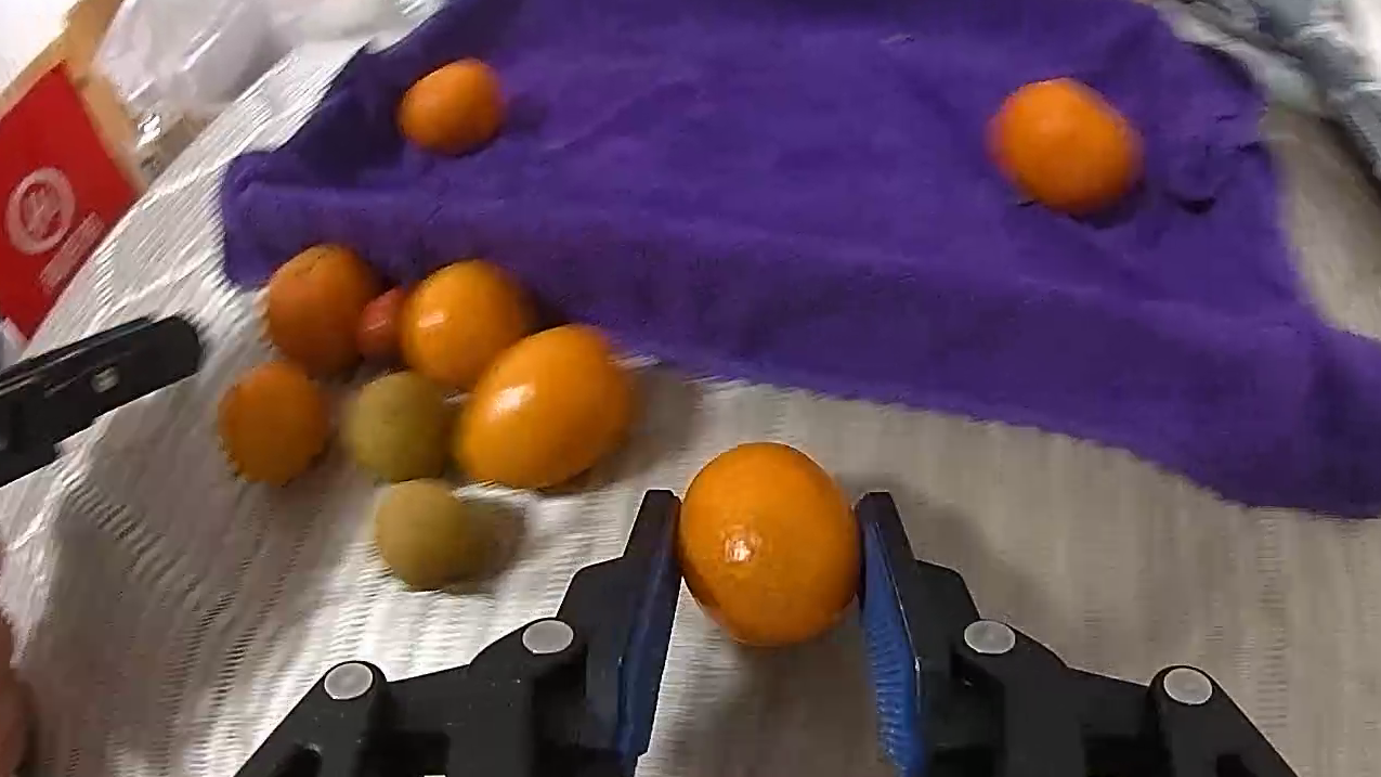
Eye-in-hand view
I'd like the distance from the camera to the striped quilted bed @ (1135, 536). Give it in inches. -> Roughly 5.1 inches.
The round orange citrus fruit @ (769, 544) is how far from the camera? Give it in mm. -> Depth: 99 millimetres.
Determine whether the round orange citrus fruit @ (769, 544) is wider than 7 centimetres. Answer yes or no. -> no
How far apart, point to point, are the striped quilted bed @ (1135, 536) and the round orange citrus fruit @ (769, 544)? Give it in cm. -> I get 9.0 centimetres.
